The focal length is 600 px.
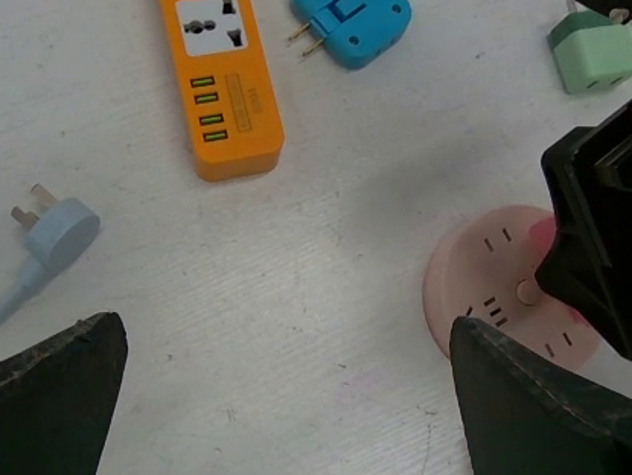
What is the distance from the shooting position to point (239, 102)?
0.323 metres

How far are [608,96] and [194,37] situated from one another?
27.1 centimetres

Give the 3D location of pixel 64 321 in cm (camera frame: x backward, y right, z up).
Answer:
(-31.4, -13.4, -4.5)

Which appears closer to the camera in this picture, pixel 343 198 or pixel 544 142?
pixel 343 198

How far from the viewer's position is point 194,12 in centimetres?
33.0

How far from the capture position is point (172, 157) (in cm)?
34.2

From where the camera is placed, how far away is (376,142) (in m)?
0.366

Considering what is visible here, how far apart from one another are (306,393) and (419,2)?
0.257 m

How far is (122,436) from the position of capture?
306 millimetres

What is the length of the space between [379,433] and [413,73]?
0.719ft

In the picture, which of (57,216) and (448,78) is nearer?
(57,216)

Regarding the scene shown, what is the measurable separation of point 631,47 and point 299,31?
20.9cm

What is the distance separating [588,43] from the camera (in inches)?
14.82

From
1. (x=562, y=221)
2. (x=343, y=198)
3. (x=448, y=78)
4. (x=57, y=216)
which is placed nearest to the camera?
(x=562, y=221)

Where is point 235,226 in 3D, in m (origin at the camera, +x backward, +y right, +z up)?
(-0.340, -0.046, 0.006)

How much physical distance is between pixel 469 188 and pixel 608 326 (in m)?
0.130

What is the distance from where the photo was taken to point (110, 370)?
140 millimetres

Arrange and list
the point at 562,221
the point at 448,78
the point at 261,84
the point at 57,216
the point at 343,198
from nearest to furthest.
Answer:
the point at 562,221 < the point at 57,216 < the point at 261,84 < the point at 343,198 < the point at 448,78

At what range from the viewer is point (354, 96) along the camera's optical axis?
14.57 inches

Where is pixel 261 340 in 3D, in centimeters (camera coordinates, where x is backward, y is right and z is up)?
(-32.9, -3.0, -5.7)

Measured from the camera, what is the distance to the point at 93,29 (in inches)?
13.79

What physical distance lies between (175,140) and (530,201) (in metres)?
0.219

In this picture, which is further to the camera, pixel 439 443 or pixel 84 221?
pixel 439 443
